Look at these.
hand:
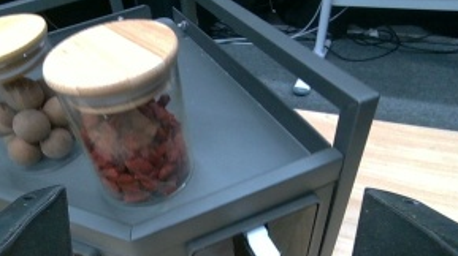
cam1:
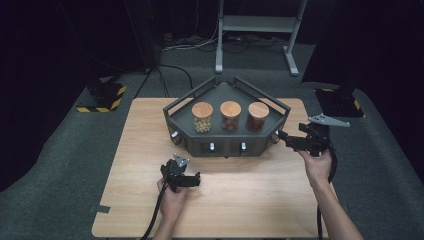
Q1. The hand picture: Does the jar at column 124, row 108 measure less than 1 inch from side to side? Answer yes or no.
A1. No.

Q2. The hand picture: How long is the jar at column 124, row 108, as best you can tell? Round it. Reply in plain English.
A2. It measures roughly 4 inches.

